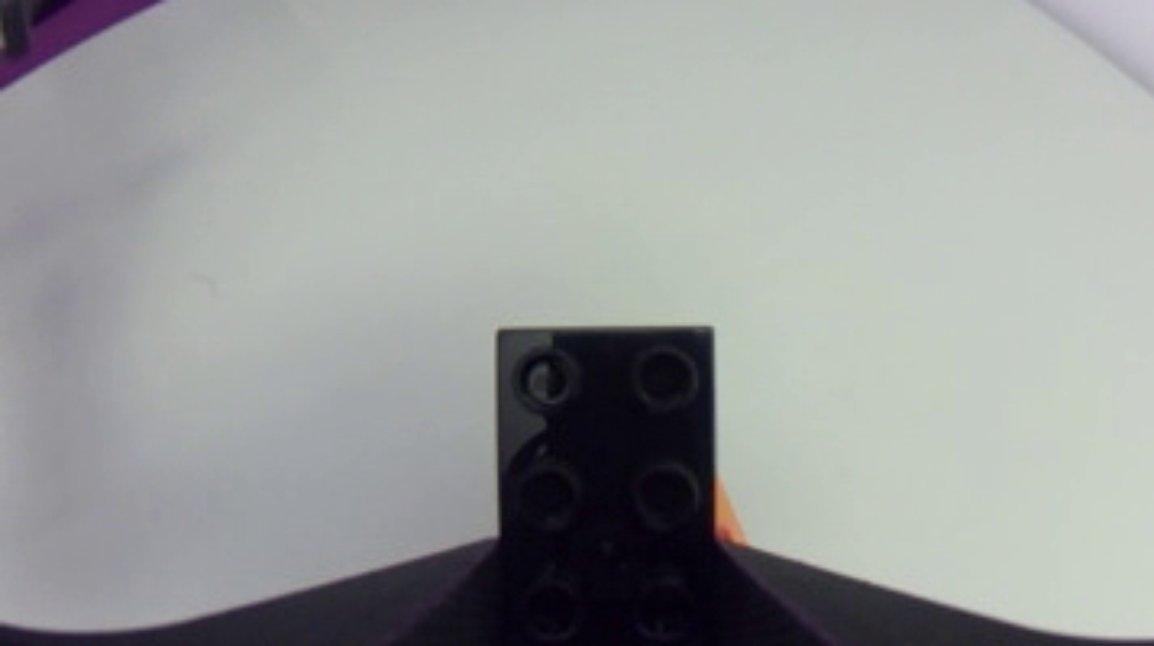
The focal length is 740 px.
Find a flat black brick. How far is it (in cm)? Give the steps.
Location: (606, 521)
Endpoints: (499, 536), (715, 532)
Size in pixels = √((715 − 499)² + (536 − 532)²) = 216 px
Actual size ≈ 3.1 cm
Distance from the camera = focal length × actual size / size in pixels = 740 × 3.1 / 216 = 10.6 cm
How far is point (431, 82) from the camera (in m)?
0.37
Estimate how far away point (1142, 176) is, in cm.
32.5
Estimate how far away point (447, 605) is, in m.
0.08
